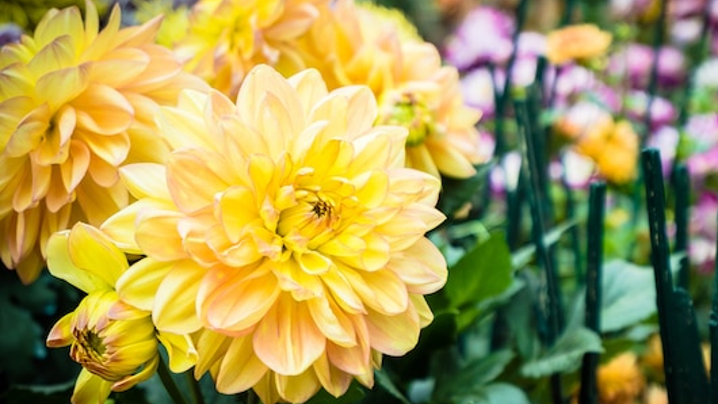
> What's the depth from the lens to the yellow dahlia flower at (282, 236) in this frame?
about 17.7 in
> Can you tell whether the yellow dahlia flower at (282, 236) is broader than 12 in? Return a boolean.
false
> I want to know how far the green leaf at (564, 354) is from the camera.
about 22.3 in
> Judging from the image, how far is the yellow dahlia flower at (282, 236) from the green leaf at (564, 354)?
about 7.1 in
